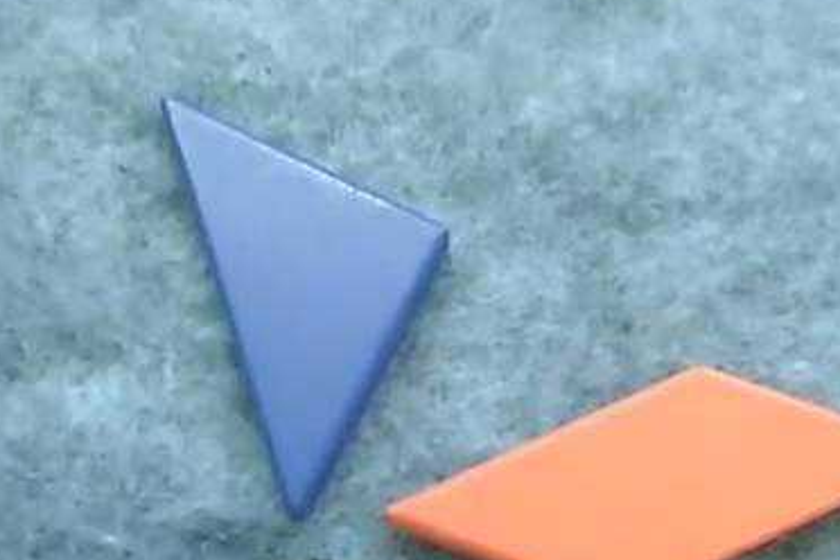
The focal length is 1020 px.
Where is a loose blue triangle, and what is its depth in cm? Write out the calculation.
Position in the image: (312, 299)
Opposite edges: (225, 309), (446, 243)
Apparent size = √((446 − 225)² + (309 − 243)²) = 231 px
True size ≈ 3.2 cm
Depth = focal length × true size / apparent size = 1020 × 3.2 / 231 = 14.1 cm
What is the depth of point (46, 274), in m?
0.153
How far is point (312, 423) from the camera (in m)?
0.139
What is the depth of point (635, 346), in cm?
14.8
